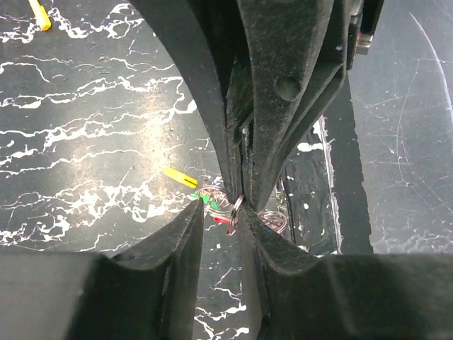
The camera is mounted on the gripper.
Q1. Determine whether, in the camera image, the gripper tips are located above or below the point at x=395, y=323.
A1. above

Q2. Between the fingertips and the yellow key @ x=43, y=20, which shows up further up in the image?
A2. the yellow key @ x=43, y=20

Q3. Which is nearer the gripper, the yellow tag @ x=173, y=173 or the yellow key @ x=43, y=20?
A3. yellow tag

